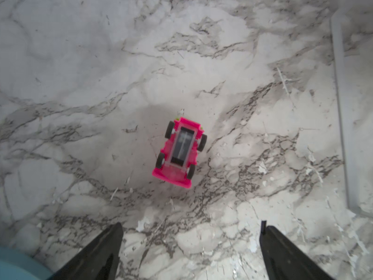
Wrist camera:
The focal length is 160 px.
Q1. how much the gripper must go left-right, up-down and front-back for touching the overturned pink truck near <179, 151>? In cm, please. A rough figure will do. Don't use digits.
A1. left: one centimetre / up: three centimetres / forward: four centimetres

